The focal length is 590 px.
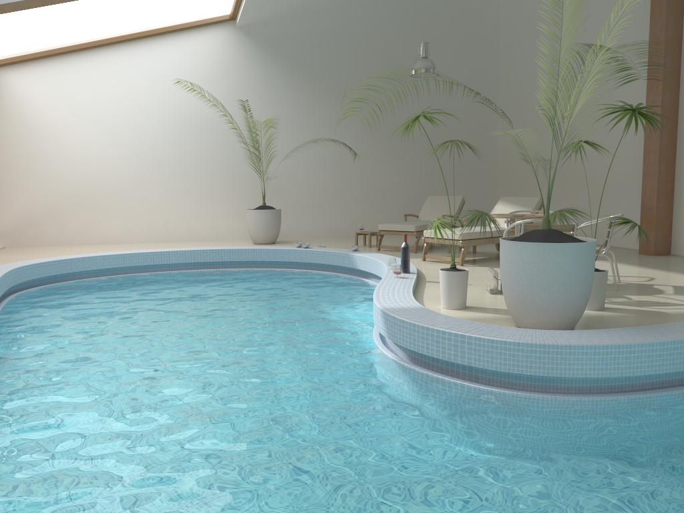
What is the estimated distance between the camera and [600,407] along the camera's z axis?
11.3ft

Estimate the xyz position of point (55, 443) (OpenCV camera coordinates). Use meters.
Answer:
(-1.46, 0.96, 3.03)

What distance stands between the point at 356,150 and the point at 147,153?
4.15 meters

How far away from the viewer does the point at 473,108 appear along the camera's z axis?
1294cm

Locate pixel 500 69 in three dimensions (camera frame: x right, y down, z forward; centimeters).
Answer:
(347, -408, 1296)

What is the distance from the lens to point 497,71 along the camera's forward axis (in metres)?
13.0

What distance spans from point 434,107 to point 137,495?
11385mm

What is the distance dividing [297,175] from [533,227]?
731 cm

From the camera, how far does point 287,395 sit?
3.69 meters

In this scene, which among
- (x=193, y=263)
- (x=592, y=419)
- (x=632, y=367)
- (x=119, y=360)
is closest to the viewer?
(x=592, y=419)

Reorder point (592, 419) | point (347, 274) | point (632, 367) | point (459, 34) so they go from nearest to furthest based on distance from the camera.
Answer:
point (592, 419) < point (632, 367) < point (347, 274) < point (459, 34)

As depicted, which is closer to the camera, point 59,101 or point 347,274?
point 347,274

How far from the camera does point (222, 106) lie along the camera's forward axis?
10672 mm

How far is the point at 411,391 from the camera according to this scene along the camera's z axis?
12.3ft

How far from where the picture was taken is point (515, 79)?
12.4 m

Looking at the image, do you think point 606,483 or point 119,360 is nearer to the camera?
point 606,483

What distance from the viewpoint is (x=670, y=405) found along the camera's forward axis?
3.47 metres

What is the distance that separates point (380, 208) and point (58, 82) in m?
6.61

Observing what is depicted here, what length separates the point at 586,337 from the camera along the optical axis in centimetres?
370

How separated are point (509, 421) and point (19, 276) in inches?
258

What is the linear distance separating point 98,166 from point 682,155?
384 inches

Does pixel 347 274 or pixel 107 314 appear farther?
pixel 347 274

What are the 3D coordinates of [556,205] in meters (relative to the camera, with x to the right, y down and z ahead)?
(4.07, -0.97, 11.22)
